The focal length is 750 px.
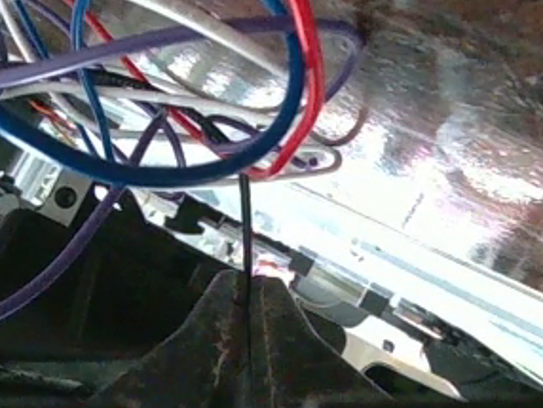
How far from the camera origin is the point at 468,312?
0.366 meters

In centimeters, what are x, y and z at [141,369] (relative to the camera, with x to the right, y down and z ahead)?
(-1.6, 2.1, 9.4)

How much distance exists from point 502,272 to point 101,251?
11.8 cm

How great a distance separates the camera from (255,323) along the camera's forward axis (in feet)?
0.372

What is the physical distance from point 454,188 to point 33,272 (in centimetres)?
10.9

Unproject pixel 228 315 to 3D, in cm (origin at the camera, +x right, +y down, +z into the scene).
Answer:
(-0.7, 1.7, 11.6)

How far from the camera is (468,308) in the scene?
14.05 inches

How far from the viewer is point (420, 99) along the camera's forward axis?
0.103 m

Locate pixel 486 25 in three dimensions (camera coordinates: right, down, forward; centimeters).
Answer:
(2.0, -1.7, 7.0)

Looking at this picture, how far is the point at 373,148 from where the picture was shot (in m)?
0.153

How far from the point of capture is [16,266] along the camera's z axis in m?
0.189

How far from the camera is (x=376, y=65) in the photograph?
0.099 meters

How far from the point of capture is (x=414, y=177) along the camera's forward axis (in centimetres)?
15.7

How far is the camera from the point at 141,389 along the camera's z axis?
85 millimetres

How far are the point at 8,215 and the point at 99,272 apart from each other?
1.15 inches
